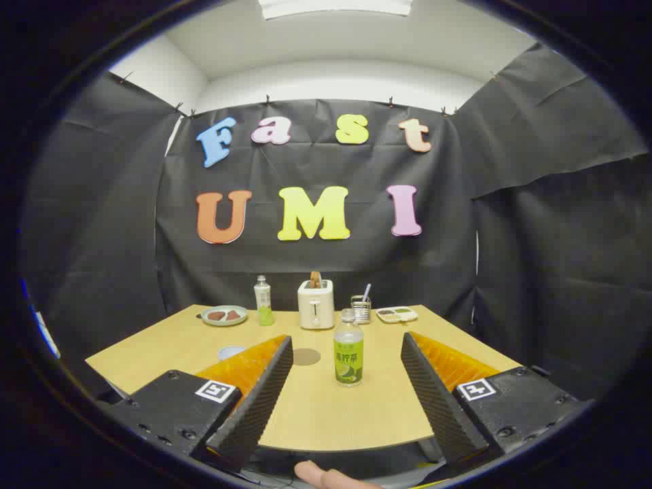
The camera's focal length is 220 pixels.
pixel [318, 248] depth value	104.9 cm
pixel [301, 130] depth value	109.8 cm
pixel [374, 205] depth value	106.6 cm
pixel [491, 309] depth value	83.7 cm
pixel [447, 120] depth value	104.9 cm
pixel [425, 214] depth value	104.7 cm
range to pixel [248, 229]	104.5 cm
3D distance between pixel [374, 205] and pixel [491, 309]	88.5 cm
